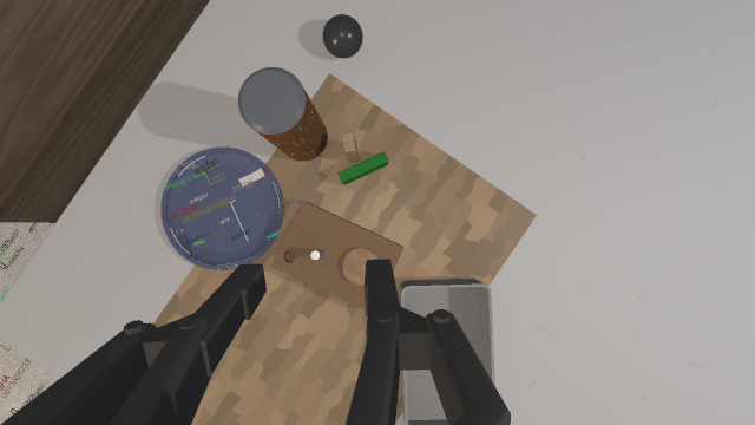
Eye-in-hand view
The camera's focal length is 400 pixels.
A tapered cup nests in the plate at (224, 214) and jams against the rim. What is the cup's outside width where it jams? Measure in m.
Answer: 0.123
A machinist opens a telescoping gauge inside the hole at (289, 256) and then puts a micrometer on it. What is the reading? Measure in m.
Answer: 0.012
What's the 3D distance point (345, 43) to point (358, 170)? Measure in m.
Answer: 0.130
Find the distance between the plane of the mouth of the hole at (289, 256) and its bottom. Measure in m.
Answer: 0.009
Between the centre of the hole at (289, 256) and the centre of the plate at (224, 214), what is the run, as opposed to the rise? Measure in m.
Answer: 0.093
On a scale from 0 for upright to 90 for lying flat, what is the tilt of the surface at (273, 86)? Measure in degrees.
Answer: 90
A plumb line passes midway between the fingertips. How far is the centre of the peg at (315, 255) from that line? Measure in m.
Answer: 0.038
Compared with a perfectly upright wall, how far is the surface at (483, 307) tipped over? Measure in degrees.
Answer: 3
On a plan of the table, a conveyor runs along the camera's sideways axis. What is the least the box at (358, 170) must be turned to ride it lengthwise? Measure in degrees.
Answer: 25
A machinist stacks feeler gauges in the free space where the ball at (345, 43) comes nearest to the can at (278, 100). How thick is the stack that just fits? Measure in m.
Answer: 0.065
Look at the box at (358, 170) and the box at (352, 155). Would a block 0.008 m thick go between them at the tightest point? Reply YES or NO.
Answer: NO
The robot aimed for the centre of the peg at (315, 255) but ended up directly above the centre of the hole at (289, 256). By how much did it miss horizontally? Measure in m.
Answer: 0.031
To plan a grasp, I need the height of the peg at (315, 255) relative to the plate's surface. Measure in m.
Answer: 0.029
